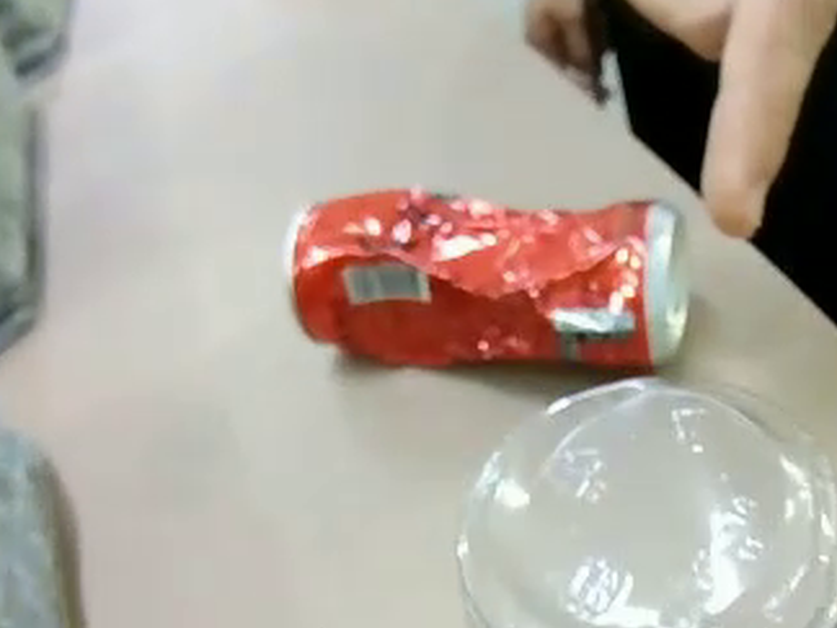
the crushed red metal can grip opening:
0.051 m
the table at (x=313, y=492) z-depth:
0.289 m
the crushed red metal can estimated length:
0.127 m
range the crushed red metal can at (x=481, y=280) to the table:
0.083 m
